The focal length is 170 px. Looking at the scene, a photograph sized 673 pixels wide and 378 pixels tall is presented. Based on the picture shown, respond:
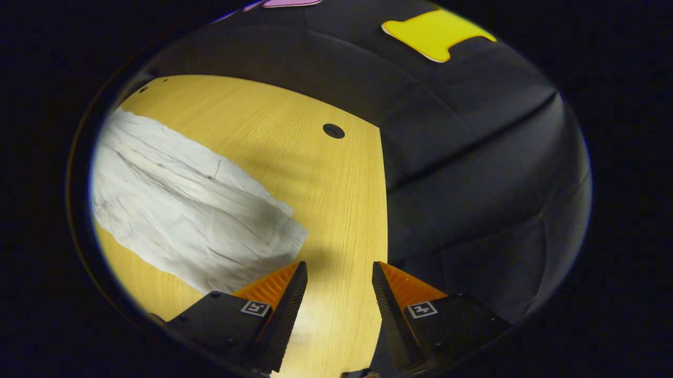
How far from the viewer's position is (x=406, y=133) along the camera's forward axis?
1.617ft

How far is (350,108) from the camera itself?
1.502 ft

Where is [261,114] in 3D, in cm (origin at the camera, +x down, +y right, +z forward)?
(-19.5, -16.5, 30.0)

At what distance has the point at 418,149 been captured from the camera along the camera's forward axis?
1.662ft

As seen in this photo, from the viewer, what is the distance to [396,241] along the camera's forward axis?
62.7 centimetres

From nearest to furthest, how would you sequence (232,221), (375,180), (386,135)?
(232,221), (375,180), (386,135)

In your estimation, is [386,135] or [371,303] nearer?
[371,303]

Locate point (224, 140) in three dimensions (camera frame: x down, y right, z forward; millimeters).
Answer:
(-102, -193, 225)

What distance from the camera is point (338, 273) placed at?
0.207 meters

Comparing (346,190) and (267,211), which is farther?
(346,190)

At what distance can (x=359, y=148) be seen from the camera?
40.0 cm

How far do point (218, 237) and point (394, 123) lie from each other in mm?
550

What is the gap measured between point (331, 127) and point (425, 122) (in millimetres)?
290

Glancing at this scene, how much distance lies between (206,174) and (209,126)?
0.134 meters

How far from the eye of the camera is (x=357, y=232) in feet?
0.861

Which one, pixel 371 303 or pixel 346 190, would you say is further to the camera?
pixel 346 190

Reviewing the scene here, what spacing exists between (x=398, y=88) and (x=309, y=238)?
1.447ft

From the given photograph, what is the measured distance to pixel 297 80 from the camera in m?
0.354

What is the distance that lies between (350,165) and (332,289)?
26.4 cm

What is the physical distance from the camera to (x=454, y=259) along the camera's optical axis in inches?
17.20

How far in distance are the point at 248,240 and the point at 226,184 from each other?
3.51 inches

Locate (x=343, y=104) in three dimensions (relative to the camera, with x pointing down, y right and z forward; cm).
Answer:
(-30.4, 1.6, 44.3)

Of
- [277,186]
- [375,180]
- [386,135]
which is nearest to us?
[277,186]
